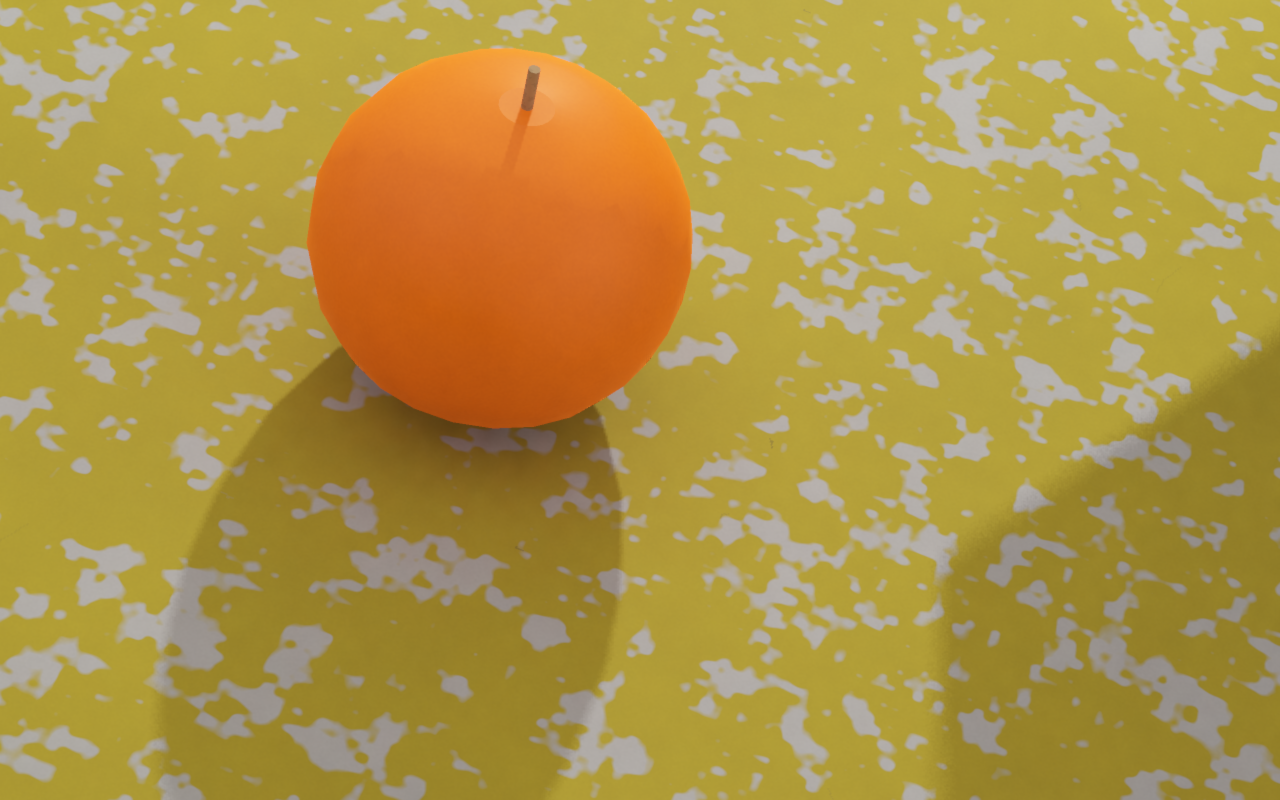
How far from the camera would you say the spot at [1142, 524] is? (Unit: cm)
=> 74.9
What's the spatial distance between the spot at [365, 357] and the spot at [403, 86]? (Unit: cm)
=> 5.6
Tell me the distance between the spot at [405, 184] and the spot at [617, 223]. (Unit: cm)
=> 4.3
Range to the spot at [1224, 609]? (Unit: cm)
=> 73.6
